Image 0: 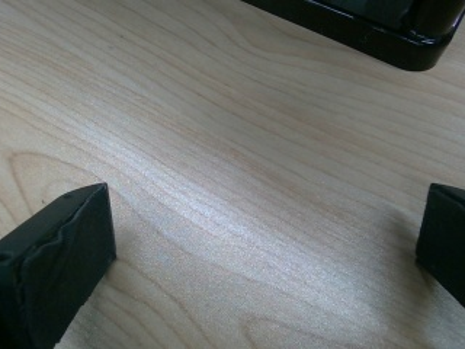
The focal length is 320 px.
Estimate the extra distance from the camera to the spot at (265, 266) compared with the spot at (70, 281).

28 mm.

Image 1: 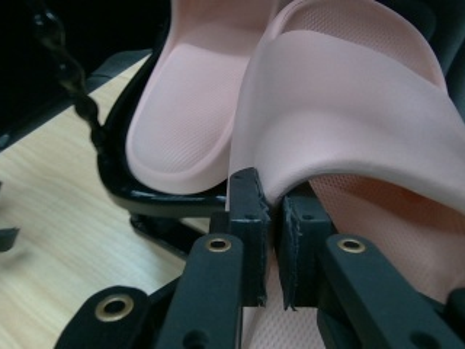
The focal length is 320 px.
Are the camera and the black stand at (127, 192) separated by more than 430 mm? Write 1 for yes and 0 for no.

0

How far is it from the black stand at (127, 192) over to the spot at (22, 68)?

1242 mm.

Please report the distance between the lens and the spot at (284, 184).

90 mm.

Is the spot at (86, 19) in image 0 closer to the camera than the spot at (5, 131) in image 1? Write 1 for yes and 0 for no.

1

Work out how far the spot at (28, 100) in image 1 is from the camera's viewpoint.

1243 mm.

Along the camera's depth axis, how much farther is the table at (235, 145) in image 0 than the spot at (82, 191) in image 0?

37 mm.

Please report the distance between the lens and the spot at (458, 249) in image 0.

69 mm.

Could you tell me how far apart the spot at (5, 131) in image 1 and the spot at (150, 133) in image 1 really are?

1339 mm.

